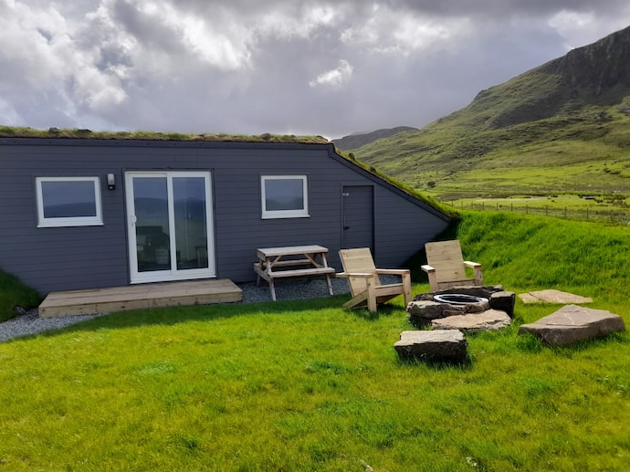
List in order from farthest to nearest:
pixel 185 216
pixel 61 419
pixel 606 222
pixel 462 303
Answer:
pixel 606 222
pixel 185 216
pixel 462 303
pixel 61 419

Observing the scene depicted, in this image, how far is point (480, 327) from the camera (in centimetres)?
581

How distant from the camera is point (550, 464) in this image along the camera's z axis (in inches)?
118

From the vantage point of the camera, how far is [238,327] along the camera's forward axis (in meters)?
6.66

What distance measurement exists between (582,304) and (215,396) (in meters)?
6.20

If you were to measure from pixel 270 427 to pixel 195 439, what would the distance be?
0.58 metres

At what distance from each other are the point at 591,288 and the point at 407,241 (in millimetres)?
4633

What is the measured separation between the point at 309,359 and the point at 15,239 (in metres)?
6.98

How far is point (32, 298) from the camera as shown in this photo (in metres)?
8.66

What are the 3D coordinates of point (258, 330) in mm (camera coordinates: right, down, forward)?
(-805, 1362, 6427)

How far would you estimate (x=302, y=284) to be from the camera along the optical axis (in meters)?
10.6

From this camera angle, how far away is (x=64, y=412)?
3972mm

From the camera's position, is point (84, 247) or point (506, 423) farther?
point (84, 247)

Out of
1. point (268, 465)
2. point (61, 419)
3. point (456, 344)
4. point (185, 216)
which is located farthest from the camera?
point (185, 216)

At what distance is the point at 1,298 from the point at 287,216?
5919 millimetres

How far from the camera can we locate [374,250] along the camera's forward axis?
11632 mm

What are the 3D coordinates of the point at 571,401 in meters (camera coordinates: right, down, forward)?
(2.20, 1.42, 3.86)

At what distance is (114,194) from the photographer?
9348 millimetres

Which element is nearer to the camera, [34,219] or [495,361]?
[495,361]

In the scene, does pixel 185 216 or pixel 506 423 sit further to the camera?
pixel 185 216

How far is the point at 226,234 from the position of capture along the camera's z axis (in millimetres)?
10278

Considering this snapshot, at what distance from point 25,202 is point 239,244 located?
4343 millimetres

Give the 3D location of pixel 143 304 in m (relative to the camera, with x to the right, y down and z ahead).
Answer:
(-3.15, 1.26, 8.23)
